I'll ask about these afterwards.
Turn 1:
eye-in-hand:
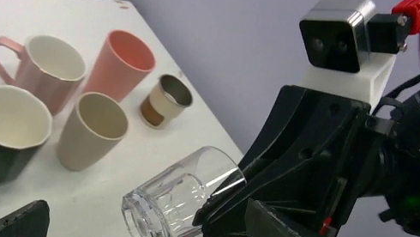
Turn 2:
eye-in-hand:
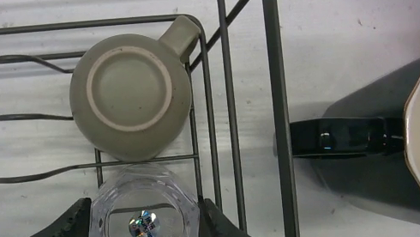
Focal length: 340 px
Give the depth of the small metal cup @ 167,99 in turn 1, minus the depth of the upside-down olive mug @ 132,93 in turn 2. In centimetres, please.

45.1

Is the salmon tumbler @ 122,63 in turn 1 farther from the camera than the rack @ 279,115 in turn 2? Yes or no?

Yes

